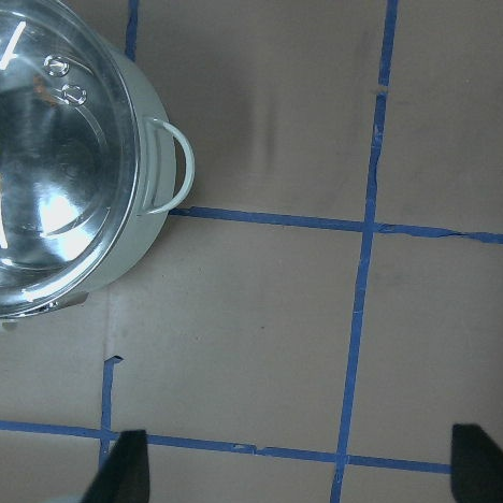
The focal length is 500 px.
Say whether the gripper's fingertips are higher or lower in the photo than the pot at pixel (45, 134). Lower
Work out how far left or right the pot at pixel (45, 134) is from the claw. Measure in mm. Left by 203mm
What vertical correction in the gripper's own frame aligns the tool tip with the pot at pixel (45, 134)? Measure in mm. Up by 135mm
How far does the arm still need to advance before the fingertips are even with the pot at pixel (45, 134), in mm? ~302mm
